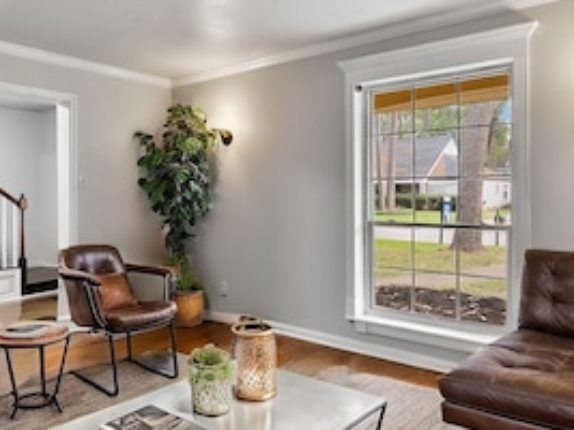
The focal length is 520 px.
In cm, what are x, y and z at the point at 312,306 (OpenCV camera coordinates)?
(18, 75, 448)

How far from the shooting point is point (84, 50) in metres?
4.22

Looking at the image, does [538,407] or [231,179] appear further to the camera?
[231,179]

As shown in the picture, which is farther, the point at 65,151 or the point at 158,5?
the point at 65,151

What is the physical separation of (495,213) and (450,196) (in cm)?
33

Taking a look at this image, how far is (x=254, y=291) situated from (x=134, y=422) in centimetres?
299

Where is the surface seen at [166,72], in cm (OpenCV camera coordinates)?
(-123, -143, 505)

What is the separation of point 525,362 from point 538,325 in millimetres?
617

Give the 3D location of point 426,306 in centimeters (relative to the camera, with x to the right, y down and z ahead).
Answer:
(100, 66, 403)

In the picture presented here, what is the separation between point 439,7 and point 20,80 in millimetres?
3285

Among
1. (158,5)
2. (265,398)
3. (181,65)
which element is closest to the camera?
(265,398)

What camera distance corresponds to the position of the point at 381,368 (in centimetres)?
384

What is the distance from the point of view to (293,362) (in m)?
3.91

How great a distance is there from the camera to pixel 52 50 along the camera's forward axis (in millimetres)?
4218

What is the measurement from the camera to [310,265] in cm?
447

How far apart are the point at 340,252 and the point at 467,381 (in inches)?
78.9

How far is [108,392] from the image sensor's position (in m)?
3.21

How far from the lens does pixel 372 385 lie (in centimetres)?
349

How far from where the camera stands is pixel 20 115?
6.90m

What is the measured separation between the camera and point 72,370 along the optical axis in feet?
11.7

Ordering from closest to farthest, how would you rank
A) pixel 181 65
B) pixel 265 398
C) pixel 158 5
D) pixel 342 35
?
1. pixel 265 398
2. pixel 158 5
3. pixel 342 35
4. pixel 181 65

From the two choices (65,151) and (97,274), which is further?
(65,151)

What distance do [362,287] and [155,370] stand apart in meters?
1.71
